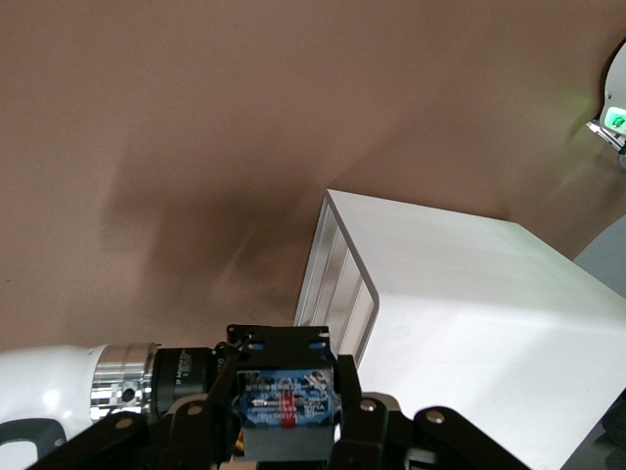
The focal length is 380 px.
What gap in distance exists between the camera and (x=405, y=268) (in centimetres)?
39.6

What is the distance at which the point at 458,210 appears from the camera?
63.9cm

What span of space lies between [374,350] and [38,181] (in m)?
0.494

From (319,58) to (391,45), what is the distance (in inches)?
3.85

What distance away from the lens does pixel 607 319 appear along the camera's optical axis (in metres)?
0.404

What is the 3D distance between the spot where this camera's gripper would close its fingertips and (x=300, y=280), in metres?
0.495

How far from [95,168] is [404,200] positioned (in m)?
0.457

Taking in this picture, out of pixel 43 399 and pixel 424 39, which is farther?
pixel 424 39

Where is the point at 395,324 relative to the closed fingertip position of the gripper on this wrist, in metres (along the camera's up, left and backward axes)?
(-0.021, -0.085, -0.184)

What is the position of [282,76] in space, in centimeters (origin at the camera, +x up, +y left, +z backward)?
(20.9, 4.3, -49.5)

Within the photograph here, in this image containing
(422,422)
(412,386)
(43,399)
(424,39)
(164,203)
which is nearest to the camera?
(422,422)

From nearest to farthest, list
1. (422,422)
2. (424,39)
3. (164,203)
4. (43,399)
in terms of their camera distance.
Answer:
(422,422)
(43,399)
(424,39)
(164,203)

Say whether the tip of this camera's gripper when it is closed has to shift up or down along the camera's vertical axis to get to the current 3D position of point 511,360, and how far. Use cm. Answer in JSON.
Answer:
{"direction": "down", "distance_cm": 7.1}

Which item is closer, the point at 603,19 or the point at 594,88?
the point at 603,19

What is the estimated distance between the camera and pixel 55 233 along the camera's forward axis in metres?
0.549

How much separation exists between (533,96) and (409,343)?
44.0 cm

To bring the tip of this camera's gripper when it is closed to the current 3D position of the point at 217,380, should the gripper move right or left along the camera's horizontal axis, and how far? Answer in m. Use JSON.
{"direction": "left", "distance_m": 0.024}

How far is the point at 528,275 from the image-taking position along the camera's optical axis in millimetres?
459

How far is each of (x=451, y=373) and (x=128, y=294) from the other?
505 mm

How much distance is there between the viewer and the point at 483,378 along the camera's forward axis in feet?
1.316

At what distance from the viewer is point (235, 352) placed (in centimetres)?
14.4

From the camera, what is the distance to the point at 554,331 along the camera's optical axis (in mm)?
384

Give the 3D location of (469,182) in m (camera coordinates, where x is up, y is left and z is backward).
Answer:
(0.088, -0.251, -0.616)

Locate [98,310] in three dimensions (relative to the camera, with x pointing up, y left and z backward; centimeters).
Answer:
(-12.3, 36.1, -62.5)

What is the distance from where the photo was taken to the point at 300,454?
13.0cm

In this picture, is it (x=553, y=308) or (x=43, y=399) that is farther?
(x=553, y=308)

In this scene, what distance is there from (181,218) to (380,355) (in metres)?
0.363
